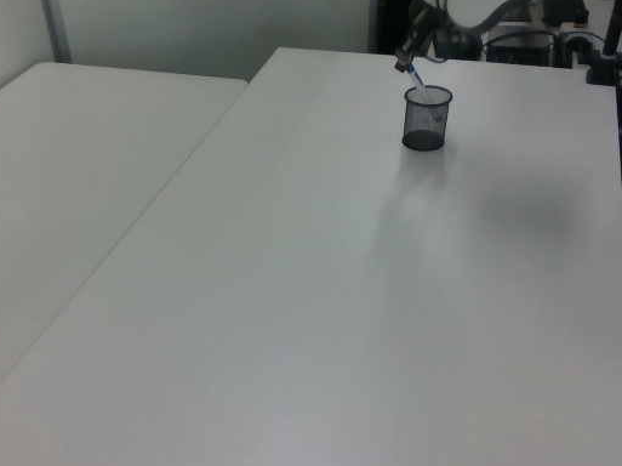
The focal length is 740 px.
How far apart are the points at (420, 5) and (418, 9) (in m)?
0.007
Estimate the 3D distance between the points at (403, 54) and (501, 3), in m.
0.279
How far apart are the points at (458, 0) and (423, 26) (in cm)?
19.2
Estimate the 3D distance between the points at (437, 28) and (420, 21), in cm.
3.3
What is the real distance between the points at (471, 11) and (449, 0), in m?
0.040
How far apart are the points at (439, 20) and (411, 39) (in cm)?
5.9
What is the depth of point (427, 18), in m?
1.255
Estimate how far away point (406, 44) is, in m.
1.293
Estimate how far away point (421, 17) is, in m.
1.259
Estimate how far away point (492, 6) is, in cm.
105.6
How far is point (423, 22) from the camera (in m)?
1.263
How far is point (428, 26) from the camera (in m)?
1.267
